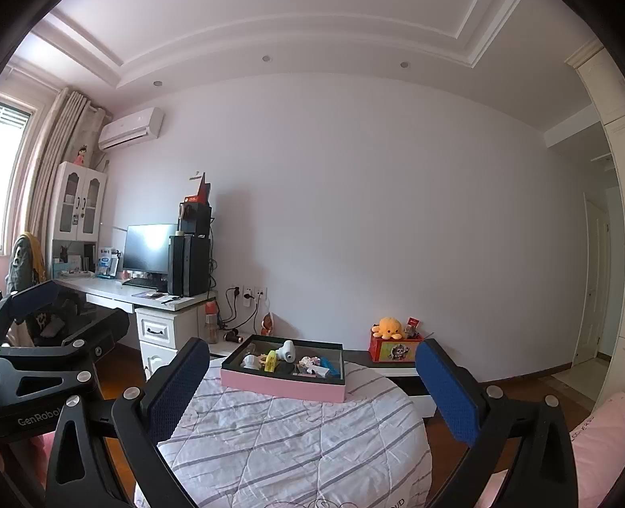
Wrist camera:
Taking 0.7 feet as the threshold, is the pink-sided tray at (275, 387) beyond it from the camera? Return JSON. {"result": true}
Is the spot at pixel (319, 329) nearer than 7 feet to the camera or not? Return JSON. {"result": true}
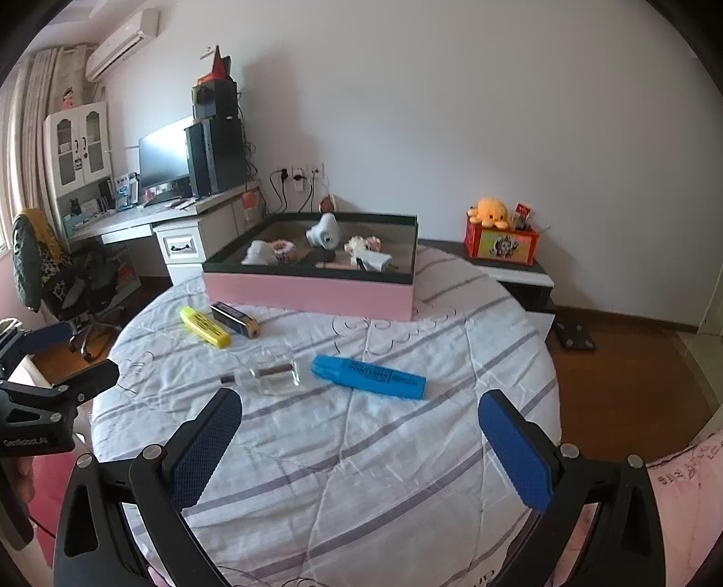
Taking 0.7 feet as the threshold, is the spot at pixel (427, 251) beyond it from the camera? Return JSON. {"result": true}
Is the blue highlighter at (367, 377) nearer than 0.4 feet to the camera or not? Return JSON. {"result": false}
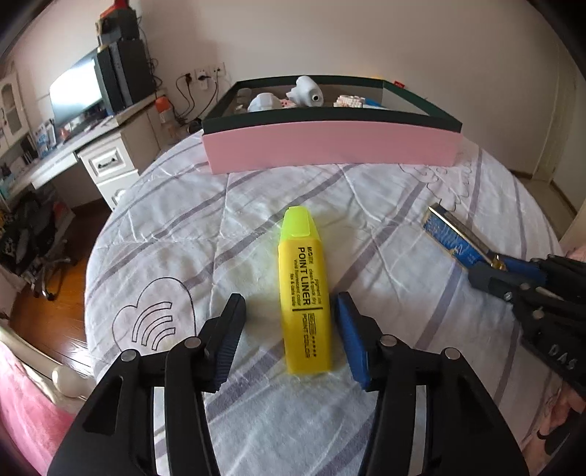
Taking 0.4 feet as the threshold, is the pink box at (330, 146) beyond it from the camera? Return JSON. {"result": true}
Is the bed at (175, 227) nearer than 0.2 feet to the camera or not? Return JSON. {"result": false}
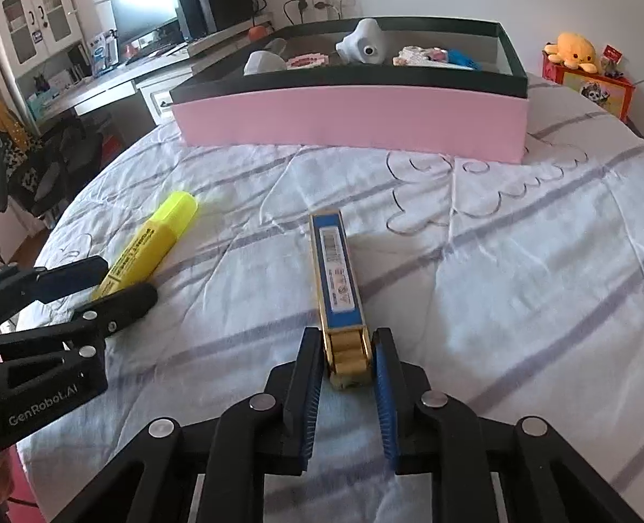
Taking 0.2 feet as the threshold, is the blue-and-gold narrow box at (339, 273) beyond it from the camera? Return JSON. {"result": true}
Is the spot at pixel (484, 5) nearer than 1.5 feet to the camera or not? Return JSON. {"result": false}
